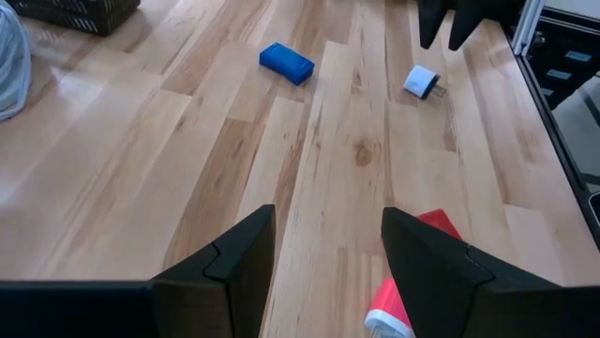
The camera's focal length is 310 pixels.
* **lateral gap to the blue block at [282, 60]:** 1.4 in to the left
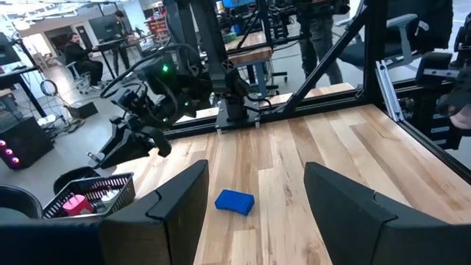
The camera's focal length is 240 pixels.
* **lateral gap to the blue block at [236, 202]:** 0.5 in to the left
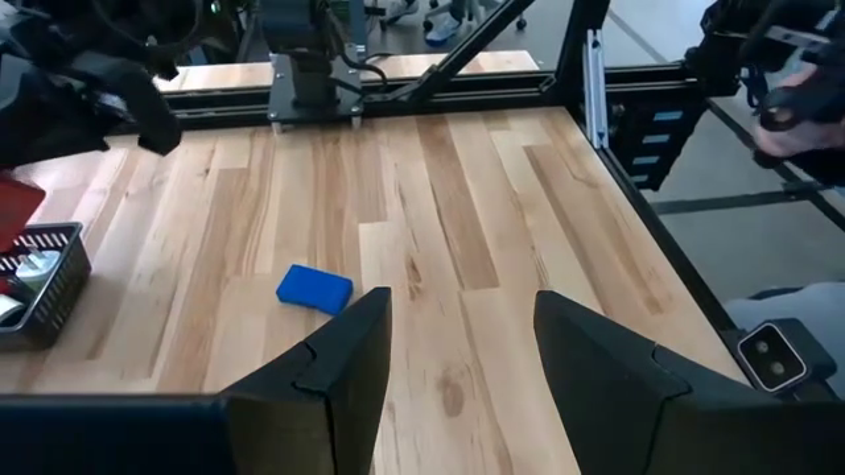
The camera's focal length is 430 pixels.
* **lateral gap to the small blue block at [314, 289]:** 4.4 in to the left
